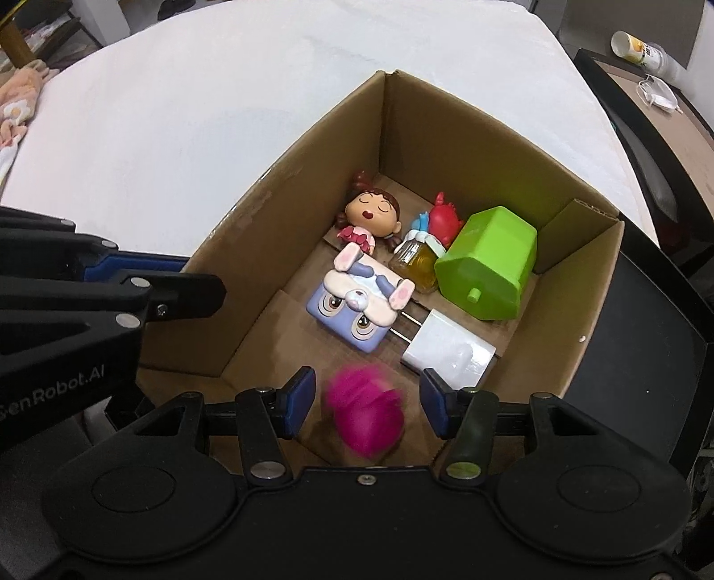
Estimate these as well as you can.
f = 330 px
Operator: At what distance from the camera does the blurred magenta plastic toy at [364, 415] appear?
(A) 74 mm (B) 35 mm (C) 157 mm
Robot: (C)
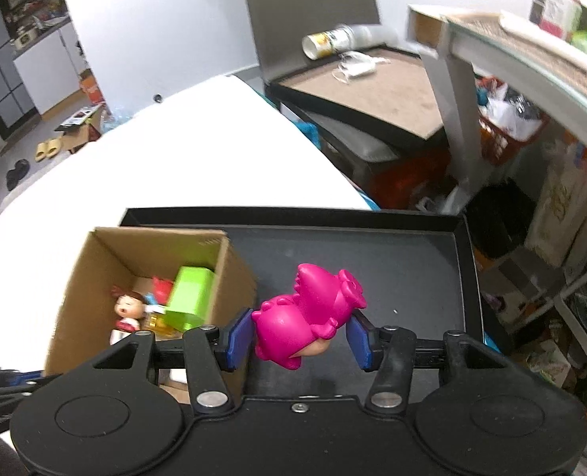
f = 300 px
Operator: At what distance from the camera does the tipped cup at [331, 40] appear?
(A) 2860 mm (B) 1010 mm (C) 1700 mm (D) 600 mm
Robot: (D)
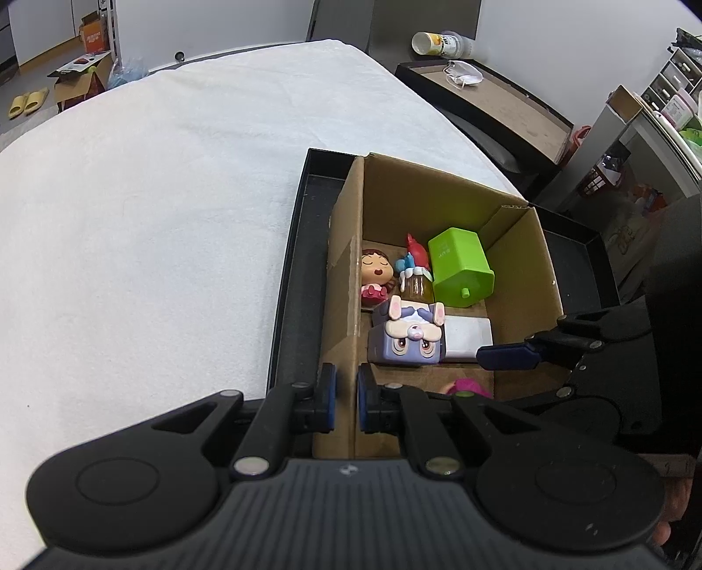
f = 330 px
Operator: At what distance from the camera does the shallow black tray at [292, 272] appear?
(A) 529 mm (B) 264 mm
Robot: (B)
